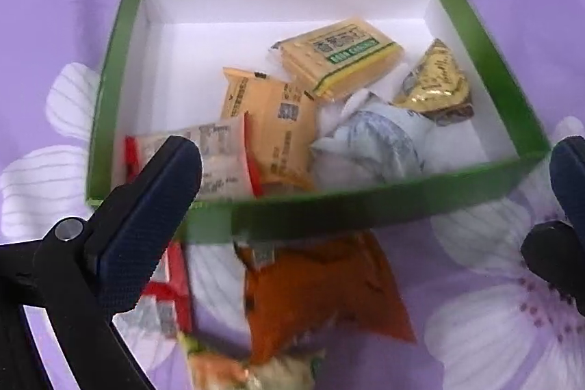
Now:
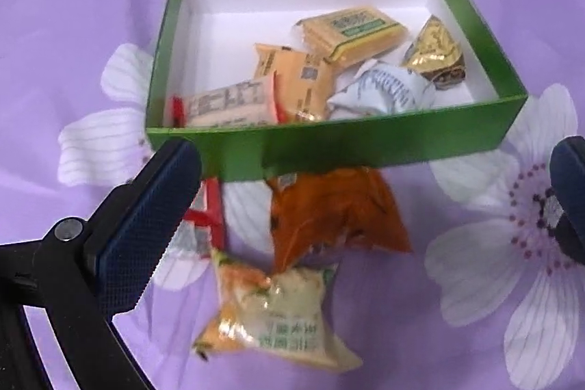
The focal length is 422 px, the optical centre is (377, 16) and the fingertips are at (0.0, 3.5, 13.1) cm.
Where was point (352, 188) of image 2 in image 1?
[341, 268]
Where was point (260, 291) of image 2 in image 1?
[238, 385]
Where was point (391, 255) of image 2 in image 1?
[388, 342]
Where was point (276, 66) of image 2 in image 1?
[247, 101]
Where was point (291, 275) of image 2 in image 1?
[273, 366]
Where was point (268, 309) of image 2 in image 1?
out of view
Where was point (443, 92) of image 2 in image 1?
[445, 129]
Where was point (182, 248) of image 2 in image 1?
[144, 327]
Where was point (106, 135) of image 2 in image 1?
[52, 178]
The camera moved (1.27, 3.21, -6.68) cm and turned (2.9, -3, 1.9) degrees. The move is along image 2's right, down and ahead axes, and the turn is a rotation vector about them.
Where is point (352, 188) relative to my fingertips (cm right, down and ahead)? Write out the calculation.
In image 1: (341, 268)
Lens distortion: too large to triangulate
Estimated depth ~ 24.0 cm
Right of the camera ~ -1.5 cm
Down from the camera ~ 10.4 cm
From the fingertips = (right, down, depth) - fingertips = (-1.5, 10.4, 24.0) - (0.0, 3.5, 13.1) = (-1.5, 6.9, 10.9) cm
Between the fingers? no
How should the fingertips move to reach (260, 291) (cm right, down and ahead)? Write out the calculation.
In image 1: (238, 385)
Lens distortion: too large to triangulate
Estimated depth ~ 20.1 cm
Right of the camera ~ -6.8 cm
Down from the camera ~ 15.9 cm
From the fingertips = (right, down, depth) - fingertips = (-6.8, 15.9, 20.1) - (0.0, 3.5, 13.1) = (-6.8, 12.4, 7.0) cm
Between the fingers? no
